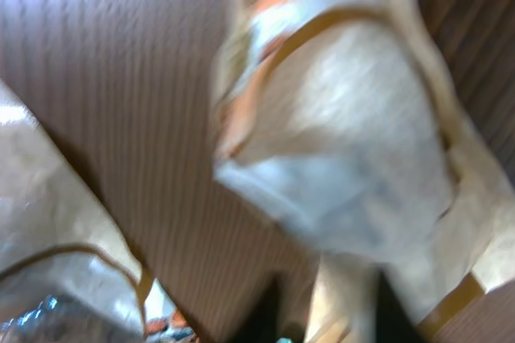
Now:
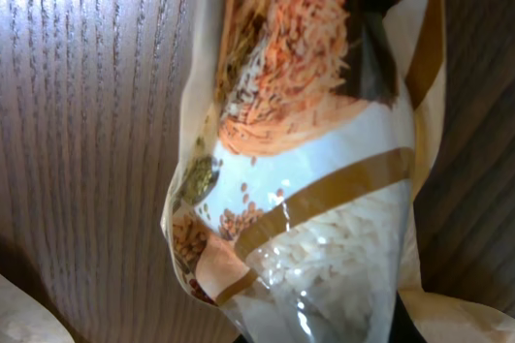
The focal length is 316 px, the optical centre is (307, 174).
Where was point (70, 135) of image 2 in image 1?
[132, 54]
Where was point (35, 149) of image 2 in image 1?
[105, 67]
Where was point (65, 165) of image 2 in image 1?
[127, 80]
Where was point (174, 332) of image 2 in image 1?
[201, 232]
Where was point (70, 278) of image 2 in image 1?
[122, 182]
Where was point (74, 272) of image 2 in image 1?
[125, 176]
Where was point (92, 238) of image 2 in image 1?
[142, 145]
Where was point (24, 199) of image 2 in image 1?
[93, 110]
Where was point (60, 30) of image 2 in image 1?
out of view
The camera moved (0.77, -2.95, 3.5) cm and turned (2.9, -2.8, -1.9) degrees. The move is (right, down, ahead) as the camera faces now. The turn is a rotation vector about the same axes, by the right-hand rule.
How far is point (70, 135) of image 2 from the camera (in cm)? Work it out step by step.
Match in image 1: (132, 54)
Lens distortion: small
With the camera's turn undone = (132, 54) rotated by (-2.9, 2.8, 1.9) degrees = (158, 69)
Shift in x = 158 − 70 = 88 px
Pixels from centre = 158 − 307 = -149 px
Depth = (focal length × move right − pixels from centre × move ahead) / shift = (316 × 0.77 − (-149) × 3.5) / 88 = (243.32 − (-521.5)) / 88 = 764.82 / 88 = 8.7 cm
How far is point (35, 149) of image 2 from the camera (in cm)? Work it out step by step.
Match in image 1: (105, 67)
Lens distortion: small
With the camera's turn undone = (105, 67) rotated by (-2.9, 2.8, 1.9) degrees = (132, 81)
Shift in x = 132 − 35 = 97 px
Pixels from centre = 132 − 307 = -175 px
Depth = (focal length × move right − pixels from centre × move ahead) / shift = (316 × 0.77 − (-175) × 3.5) / 97 = (243.32 − (-612.5)) / 97 = 855.82 / 97 = 8.8 cm
